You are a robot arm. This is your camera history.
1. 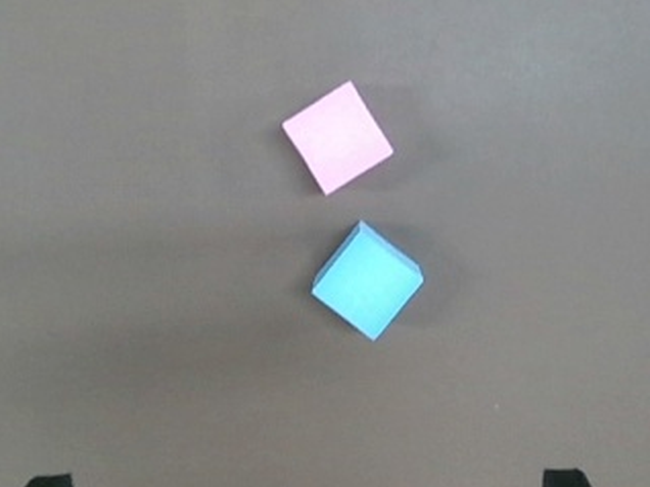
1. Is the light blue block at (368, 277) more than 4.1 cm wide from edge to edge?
yes
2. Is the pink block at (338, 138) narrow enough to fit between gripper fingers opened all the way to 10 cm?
yes
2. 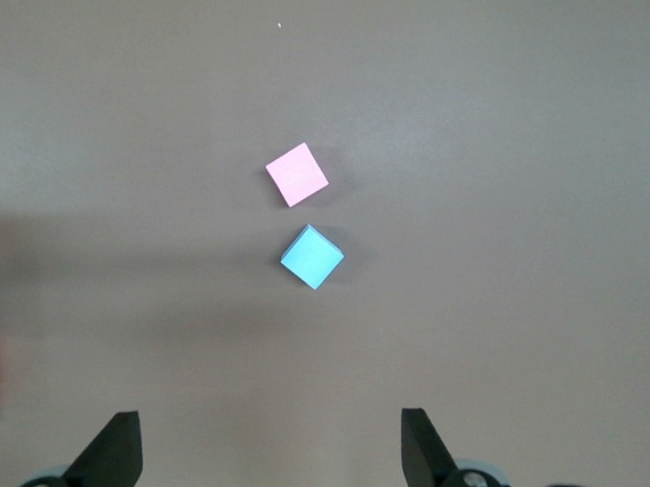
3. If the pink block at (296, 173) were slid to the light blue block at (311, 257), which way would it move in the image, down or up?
down
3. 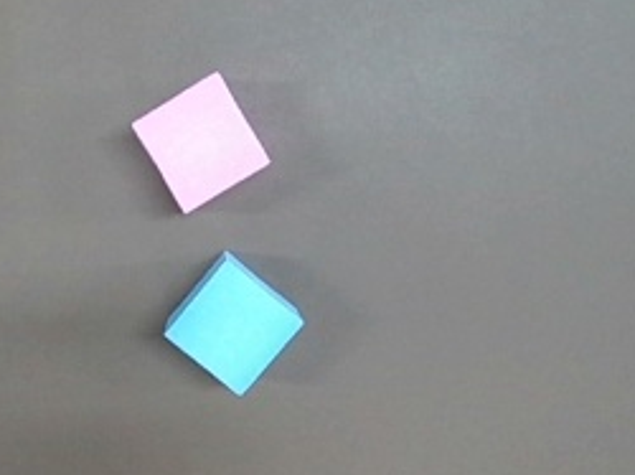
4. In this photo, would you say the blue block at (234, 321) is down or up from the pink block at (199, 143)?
down
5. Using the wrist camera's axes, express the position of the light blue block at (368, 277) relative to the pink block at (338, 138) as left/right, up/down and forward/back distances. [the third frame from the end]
2.2 cm right; 10.2 cm down; 1.1 cm forward
